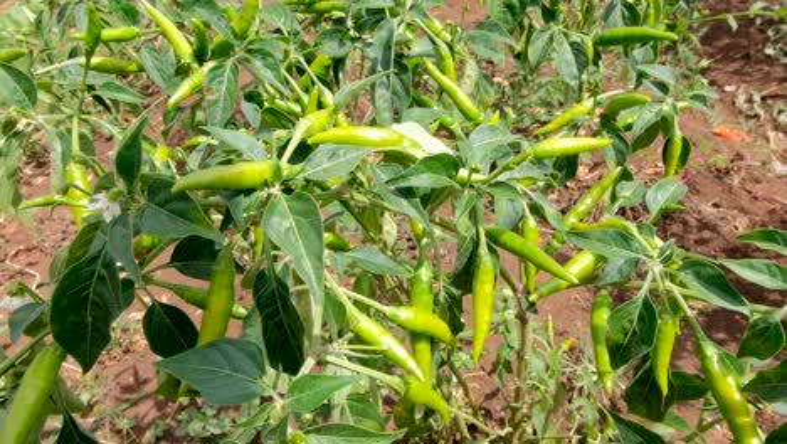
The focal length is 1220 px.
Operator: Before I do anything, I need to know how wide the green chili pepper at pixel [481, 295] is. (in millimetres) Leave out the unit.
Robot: 12
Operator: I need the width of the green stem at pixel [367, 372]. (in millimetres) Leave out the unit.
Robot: 5
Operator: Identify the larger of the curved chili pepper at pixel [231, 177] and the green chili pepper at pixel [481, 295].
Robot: green chili pepper
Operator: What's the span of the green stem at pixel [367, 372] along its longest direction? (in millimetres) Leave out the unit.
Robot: 51
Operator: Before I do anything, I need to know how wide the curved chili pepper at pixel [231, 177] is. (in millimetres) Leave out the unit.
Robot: 12
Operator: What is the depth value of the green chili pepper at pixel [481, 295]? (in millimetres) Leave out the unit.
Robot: 740
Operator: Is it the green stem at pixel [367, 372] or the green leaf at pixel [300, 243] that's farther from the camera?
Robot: green stem
